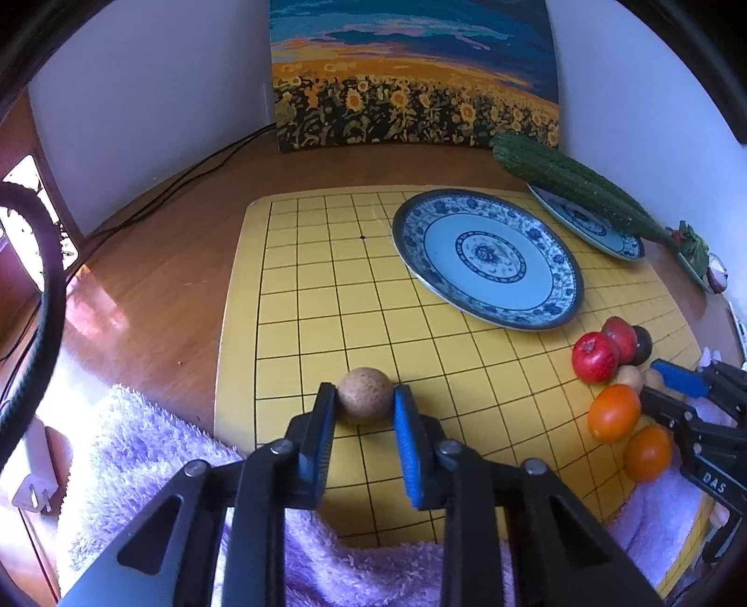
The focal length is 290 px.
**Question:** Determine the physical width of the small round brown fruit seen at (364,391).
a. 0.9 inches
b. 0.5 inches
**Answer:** a. 0.9 inches

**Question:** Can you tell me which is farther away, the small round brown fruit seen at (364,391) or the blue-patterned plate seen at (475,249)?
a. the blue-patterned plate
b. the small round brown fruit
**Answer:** a. the blue-patterned plate

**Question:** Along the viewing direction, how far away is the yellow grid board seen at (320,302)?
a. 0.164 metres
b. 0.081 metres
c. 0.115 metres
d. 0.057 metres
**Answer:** a. 0.164 metres

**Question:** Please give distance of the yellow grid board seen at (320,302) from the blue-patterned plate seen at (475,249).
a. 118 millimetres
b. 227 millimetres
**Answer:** a. 118 millimetres

